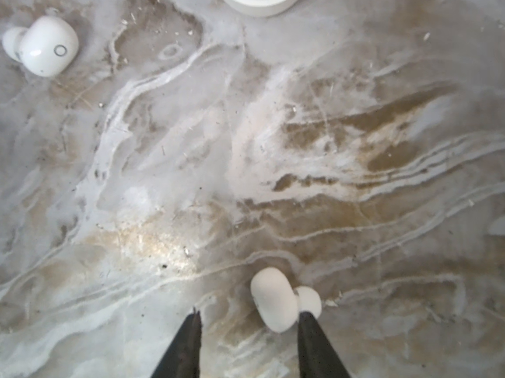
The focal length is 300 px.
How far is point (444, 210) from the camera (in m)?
0.115
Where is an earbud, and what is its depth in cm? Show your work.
Position in the image: (42, 45)
Endpoints: (24, 65), (59, 18)
Size in pixels = √((59 − 24)² + (65 − 18)²) = 59 px
Real size ≈ 2.0 cm
Depth = focal length × real size ÷ size in pixels = 300 × 2.0 ÷ 59 = 10.2 cm
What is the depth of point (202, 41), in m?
0.116
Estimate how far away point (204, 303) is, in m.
0.121
